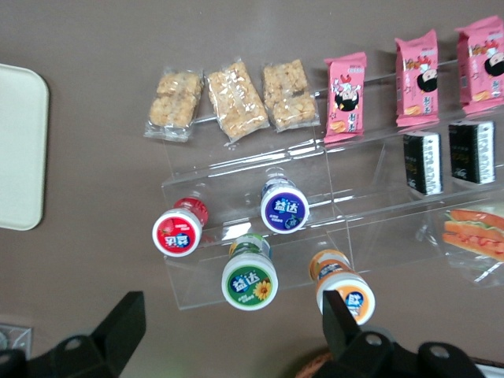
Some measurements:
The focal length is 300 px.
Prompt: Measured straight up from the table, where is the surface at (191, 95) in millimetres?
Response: It's 32 mm up.

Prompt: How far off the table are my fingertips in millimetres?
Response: The drop is 361 mm.

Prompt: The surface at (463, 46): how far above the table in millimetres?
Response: Its height is 49 mm.

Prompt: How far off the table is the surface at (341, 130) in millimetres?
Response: Its height is 60 mm.

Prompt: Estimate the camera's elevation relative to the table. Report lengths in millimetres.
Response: The camera is at 503 mm.

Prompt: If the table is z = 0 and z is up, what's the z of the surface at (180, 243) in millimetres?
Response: It's 168 mm up.

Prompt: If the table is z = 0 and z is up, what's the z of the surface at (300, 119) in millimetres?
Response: It's 54 mm up.

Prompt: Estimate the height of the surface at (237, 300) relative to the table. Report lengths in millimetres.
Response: It's 230 mm up.

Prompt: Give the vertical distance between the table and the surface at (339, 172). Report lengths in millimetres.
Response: It's 0 mm up.

